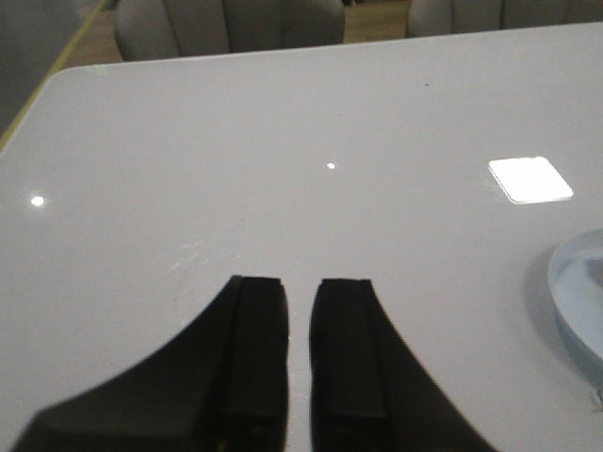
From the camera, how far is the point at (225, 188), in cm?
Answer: 55.4 cm
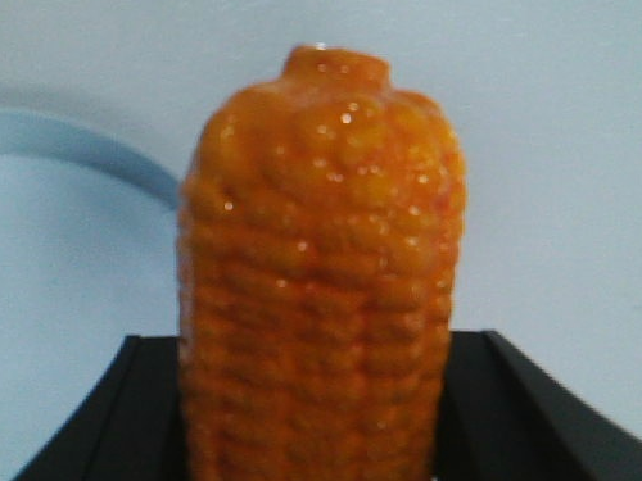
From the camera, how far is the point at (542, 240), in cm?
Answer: 23.1 cm
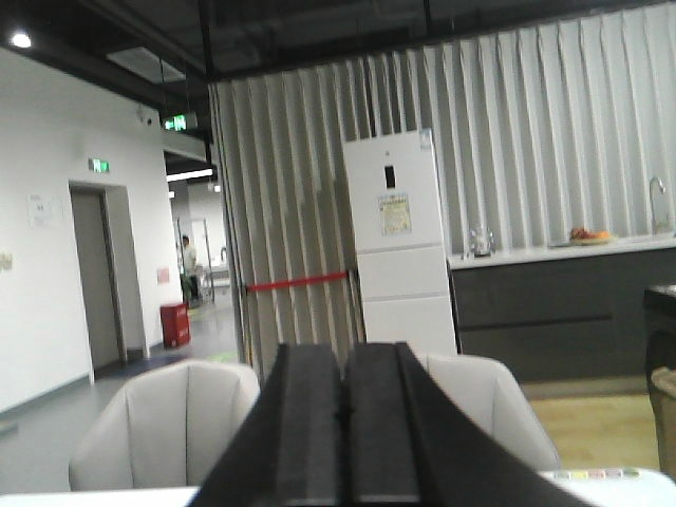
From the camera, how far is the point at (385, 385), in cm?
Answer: 10.0 cm
